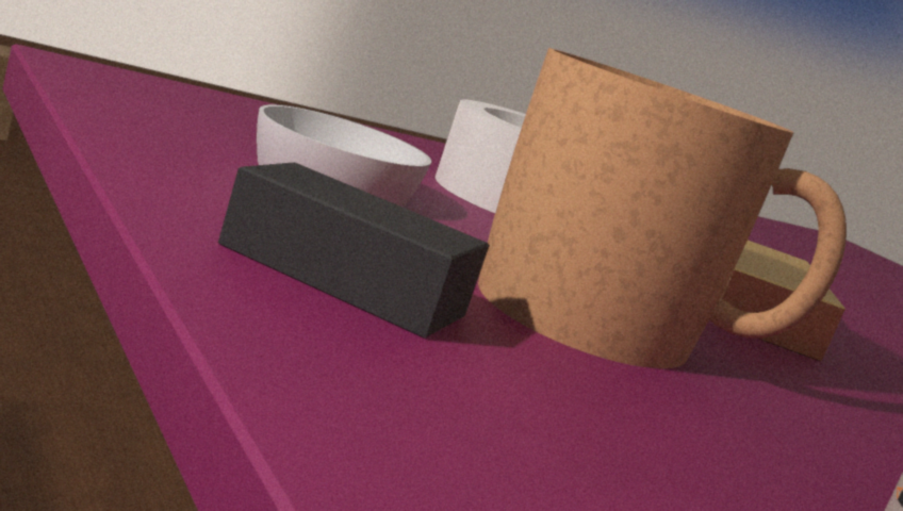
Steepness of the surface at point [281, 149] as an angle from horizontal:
77°
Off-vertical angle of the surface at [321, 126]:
10°
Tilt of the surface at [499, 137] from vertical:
0°
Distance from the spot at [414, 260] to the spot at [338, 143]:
225 millimeters
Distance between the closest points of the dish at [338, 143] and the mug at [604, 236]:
64 millimeters
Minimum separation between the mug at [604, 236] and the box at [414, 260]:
23 millimeters
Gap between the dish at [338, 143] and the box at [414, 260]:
75 millimeters
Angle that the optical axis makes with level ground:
14°
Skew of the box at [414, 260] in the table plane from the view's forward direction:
73°
